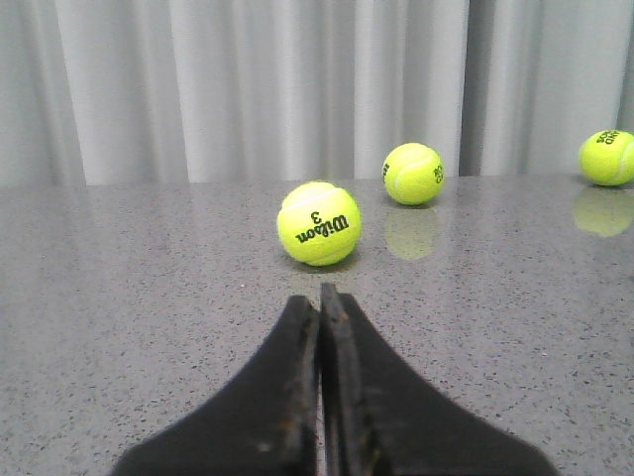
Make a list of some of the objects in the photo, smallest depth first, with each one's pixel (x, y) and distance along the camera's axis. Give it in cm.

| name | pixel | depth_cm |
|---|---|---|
| yellow tennis ball | [319, 223] | 37.3 |
| yellow tennis ball | [412, 173] | 51.1 |
| yellow tennis ball | [606, 158] | 56.4 |

